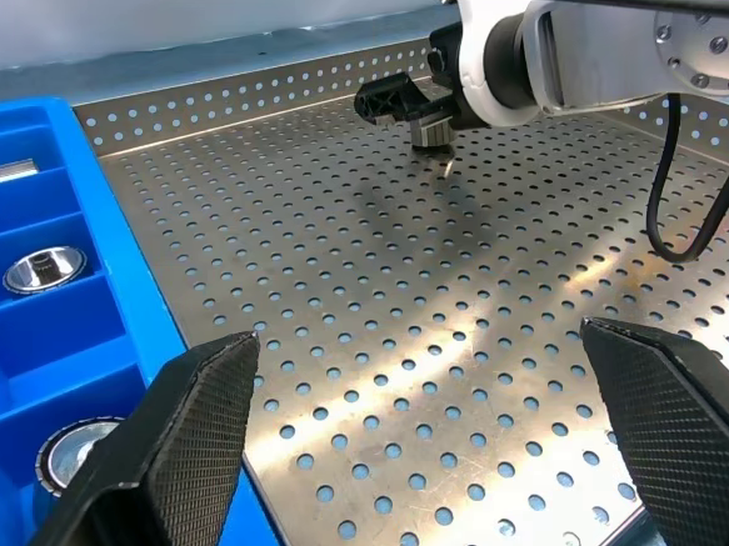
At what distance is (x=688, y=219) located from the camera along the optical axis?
313 millimetres

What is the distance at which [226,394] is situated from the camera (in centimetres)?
8.7

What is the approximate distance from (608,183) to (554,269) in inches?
4.64

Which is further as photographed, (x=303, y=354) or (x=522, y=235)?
(x=522, y=235)

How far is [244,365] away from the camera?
0.097 meters

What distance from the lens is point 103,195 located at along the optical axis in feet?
0.705

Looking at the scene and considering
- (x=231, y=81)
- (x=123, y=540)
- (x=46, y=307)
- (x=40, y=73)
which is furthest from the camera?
(x=40, y=73)

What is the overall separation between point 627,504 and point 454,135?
30.2cm

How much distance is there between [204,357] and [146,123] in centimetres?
35.5

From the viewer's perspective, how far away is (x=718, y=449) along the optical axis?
0.206 feet

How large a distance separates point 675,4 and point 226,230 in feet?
0.812

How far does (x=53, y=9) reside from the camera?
19.41 inches

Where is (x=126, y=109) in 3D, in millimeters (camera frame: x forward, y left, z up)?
(371, 179, 124)

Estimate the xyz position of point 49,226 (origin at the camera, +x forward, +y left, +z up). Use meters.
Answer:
(0.231, 0.148, 0.022)

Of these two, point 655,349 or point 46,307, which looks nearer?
point 655,349

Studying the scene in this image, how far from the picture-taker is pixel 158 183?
1.136 ft

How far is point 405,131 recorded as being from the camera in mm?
409

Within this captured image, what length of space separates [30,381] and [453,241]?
0.736ft

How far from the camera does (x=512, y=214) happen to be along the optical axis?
0.320 metres

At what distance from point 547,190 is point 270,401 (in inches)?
9.51

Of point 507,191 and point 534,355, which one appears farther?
point 507,191

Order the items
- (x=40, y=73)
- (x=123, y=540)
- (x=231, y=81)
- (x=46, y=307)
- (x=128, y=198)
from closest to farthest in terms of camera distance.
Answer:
(x=123, y=540), (x=46, y=307), (x=128, y=198), (x=231, y=81), (x=40, y=73)

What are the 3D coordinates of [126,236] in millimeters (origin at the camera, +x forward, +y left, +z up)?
(192, 92, 14)
